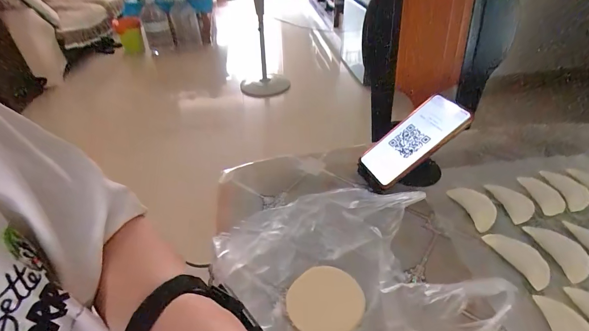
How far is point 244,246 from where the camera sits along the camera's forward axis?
14.92 inches

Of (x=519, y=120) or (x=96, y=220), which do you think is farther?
(x=519, y=120)

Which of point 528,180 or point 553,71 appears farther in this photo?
point 528,180

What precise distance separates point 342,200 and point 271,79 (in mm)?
2570

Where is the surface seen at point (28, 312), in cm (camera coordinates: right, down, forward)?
(-15.0, 8.3, 17.5)

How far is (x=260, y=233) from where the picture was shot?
391 millimetres

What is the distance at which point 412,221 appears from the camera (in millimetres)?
407

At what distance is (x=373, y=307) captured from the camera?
31.4 centimetres

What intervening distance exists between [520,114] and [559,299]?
254 mm

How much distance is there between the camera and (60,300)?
19.3 centimetres

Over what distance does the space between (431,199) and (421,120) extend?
0.12 m

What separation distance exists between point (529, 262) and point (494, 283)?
0.435ft

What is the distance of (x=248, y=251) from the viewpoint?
1.233ft

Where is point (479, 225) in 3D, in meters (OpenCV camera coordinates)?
(0.245, 0.080, 0.410)

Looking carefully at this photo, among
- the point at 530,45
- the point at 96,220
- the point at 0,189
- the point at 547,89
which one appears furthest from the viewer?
the point at 547,89

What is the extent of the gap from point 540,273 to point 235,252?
1.147ft

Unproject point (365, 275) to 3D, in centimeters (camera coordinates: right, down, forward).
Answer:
(8.0, 12.5, 35.1)

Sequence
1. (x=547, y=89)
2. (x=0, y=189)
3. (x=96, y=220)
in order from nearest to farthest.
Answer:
(x=0, y=189) → (x=96, y=220) → (x=547, y=89)

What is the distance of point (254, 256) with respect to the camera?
371 mm

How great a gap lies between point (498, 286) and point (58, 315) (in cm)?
33.5

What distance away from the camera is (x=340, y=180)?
1.636ft

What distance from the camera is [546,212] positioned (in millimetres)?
430

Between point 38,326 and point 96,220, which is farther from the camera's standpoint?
point 96,220
